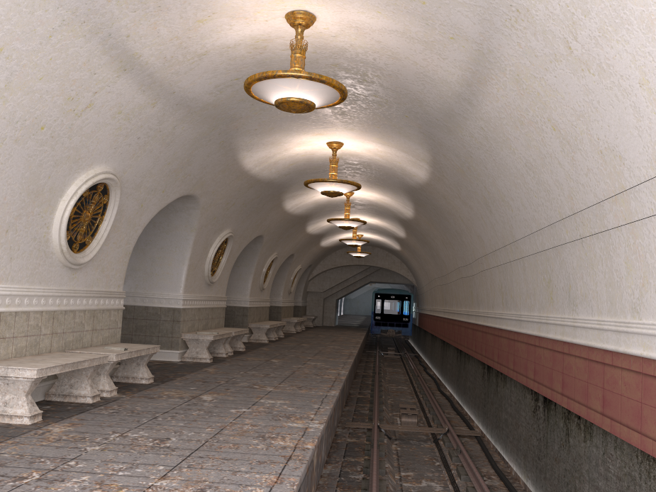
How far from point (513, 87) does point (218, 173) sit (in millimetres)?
5938

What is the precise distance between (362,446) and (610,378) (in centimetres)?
553

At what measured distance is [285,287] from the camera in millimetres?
23925

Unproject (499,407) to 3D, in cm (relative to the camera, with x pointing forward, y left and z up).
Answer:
(1024, -282, -265)

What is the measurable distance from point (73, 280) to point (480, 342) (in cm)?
750

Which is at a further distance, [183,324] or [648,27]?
[183,324]

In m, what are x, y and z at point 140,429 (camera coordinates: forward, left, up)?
(5.70, 1.70, -1.66)

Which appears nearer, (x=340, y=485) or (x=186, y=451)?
(x=186, y=451)

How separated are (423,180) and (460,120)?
4180 millimetres

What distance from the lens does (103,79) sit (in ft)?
20.0

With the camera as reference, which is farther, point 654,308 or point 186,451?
point 186,451

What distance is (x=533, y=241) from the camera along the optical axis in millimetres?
7465

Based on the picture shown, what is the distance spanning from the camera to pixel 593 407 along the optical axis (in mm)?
5572

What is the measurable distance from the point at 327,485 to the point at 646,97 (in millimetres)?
5851

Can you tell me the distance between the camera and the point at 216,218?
12.1 metres

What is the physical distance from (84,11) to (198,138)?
361 centimetres

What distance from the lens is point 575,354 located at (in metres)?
6.16

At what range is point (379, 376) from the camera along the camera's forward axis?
19.2 metres

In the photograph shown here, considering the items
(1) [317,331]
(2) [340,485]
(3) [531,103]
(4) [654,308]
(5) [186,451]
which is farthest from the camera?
(1) [317,331]

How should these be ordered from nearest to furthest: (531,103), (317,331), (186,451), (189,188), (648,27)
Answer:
(648,27), (186,451), (531,103), (189,188), (317,331)

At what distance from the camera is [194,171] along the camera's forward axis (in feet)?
31.5

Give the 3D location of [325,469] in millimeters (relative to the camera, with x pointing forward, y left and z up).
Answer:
(8475, 28, -3030)

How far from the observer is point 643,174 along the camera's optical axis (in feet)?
14.0
